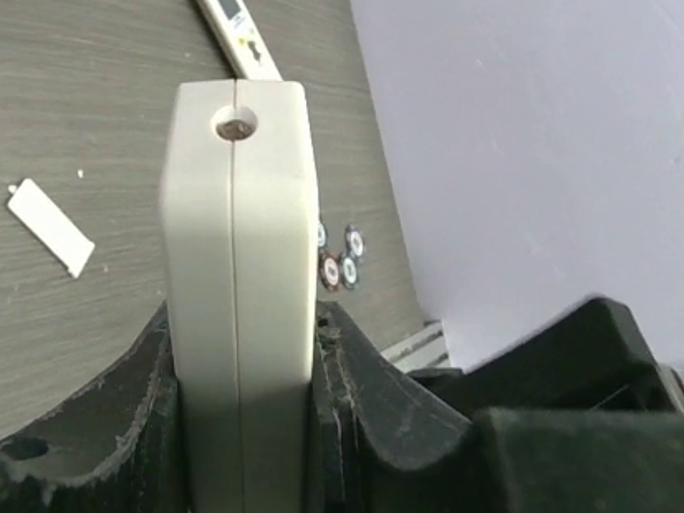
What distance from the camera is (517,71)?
864 mm

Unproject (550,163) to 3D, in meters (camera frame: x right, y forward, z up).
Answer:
(0.243, 0.861, 0.111)

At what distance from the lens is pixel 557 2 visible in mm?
837

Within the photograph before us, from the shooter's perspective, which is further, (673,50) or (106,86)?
(673,50)

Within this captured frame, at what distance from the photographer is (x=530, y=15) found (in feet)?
2.794

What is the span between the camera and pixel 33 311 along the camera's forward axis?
38.7 cm

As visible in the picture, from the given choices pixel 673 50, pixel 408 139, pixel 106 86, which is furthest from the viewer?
pixel 408 139

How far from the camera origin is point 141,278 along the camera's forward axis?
47.0 cm

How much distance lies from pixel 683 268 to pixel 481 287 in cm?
22.2

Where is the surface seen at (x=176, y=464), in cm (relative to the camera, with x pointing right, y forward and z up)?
(-2.4, 10.2, -3.0)

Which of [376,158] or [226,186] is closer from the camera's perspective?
[226,186]

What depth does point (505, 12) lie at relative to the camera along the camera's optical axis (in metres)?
0.863

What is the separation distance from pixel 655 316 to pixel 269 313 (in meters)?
0.822

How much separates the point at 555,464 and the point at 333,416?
2.25 inches

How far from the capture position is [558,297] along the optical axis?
0.877 m

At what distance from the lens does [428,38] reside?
0.905m

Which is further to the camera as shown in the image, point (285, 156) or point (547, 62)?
point (547, 62)

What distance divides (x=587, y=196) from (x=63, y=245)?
62.6cm

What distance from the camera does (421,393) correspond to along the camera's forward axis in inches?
3.90

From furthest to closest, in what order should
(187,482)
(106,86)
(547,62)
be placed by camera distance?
(547,62) > (106,86) > (187,482)

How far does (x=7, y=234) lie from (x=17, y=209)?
16 millimetres

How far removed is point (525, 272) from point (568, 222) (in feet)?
0.255

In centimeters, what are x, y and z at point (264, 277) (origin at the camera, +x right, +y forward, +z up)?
(-1.0, 9.2, -0.3)
